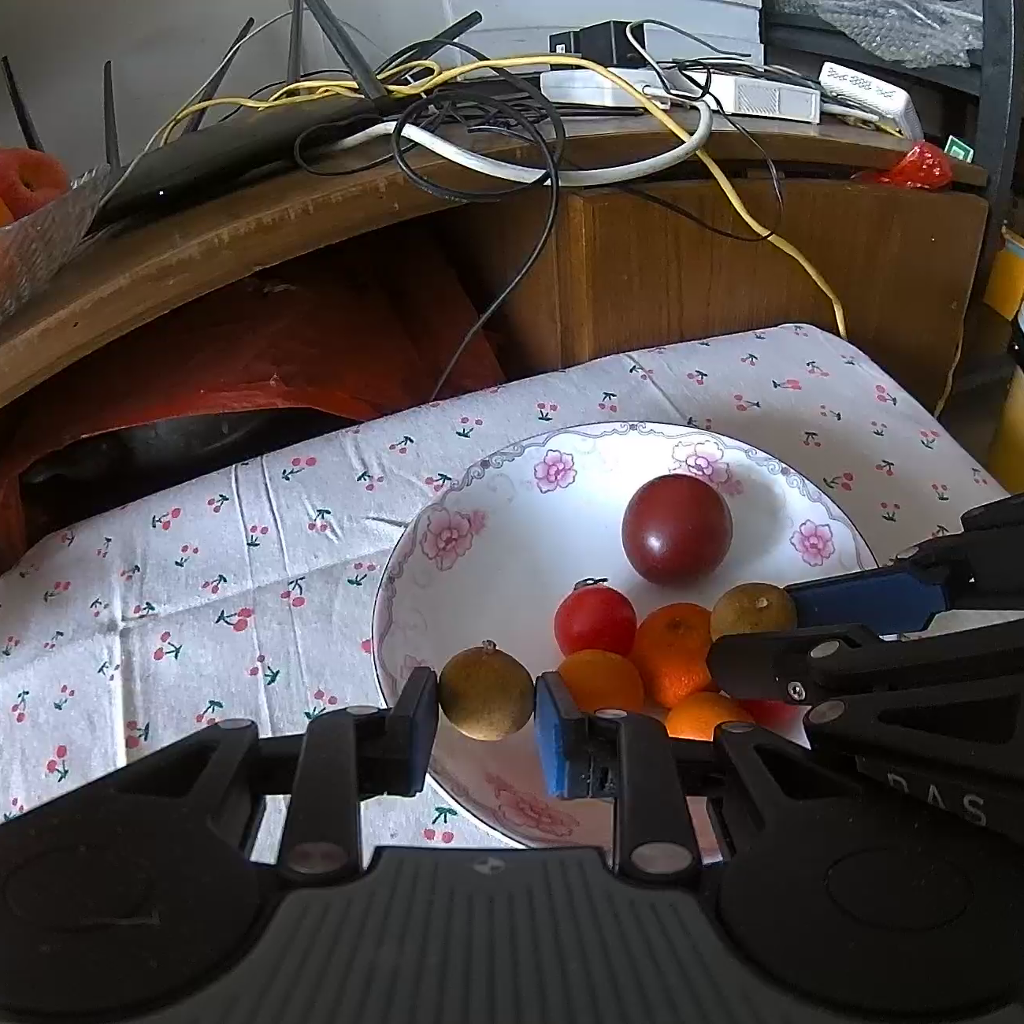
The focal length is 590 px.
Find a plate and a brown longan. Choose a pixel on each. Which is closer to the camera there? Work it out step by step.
Plate: pixel (484, 536), depth ≈ 23.7 cm
Brown longan: pixel (486, 694), depth ≈ 15.1 cm
Comparison: 15.1 < 23.7
Closer: brown longan
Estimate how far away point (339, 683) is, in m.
0.216
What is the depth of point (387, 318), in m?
0.387
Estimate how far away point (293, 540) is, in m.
0.264
